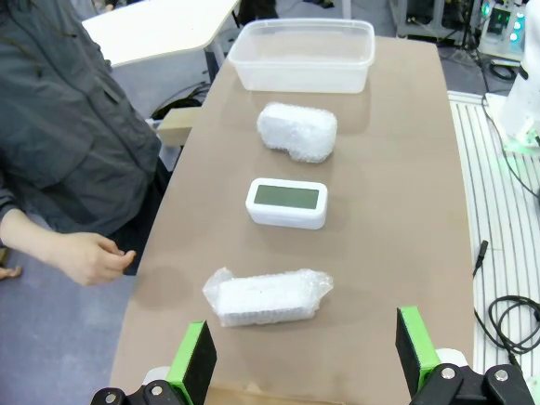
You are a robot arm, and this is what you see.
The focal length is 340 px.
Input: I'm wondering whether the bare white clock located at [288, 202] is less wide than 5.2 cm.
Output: No.
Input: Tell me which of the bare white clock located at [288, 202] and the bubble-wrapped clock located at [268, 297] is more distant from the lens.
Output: The bare white clock.
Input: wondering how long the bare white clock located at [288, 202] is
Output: 13.7 cm.
